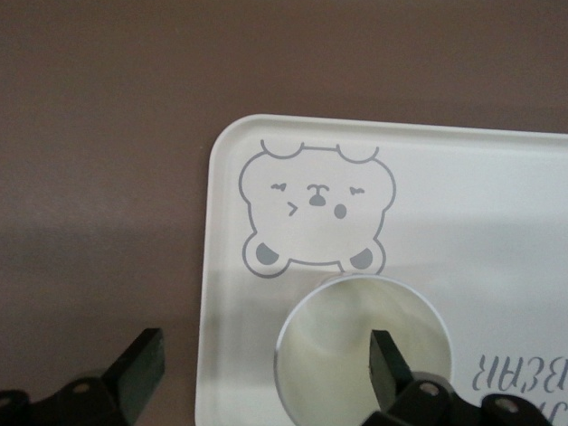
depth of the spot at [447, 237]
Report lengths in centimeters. ~23 centimeters
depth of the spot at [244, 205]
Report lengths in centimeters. ~23 centimeters
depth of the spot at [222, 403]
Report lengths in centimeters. ~22 centimeters
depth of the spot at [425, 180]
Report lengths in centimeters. ~23 centimeters
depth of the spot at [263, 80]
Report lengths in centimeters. ~24 centimeters
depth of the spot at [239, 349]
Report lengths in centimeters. ~23 centimeters
